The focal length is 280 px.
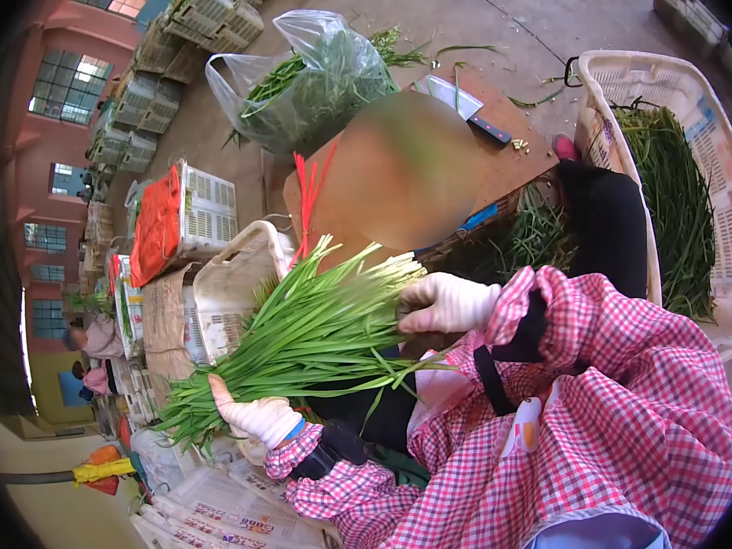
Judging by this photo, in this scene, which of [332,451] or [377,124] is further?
[377,124]

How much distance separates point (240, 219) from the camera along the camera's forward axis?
1.446 m

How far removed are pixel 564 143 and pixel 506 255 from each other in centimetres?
39.6

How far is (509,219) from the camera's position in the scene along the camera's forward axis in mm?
722

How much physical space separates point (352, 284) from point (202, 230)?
109.7 cm

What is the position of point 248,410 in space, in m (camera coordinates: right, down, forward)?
(-0.147, 0.170, 0.301)

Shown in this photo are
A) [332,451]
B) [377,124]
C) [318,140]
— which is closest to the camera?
[332,451]

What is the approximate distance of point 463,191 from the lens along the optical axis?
528 millimetres

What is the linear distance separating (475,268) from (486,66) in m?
0.775

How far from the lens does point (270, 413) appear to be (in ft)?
0.983

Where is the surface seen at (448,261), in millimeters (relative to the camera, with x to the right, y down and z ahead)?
(253, -38, 837)

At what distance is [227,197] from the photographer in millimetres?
1363

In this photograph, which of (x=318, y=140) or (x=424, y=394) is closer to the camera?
(x=424, y=394)

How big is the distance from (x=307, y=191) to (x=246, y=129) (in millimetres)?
465

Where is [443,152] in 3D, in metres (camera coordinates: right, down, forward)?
(0.166, -0.262, 0.548)

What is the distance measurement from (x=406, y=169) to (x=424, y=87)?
0.750 ft

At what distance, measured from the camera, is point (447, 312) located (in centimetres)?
30.2

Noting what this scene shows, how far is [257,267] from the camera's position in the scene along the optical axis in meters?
0.987

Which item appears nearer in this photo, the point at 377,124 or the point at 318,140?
the point at 377,124

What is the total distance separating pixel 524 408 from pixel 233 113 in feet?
3.843

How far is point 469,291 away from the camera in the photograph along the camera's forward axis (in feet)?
0.980

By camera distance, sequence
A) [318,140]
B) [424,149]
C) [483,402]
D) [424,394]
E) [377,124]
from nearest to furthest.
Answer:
[483,402] < [424,394] < [424,149] < [377,124] < [318,140]

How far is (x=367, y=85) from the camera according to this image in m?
0.753
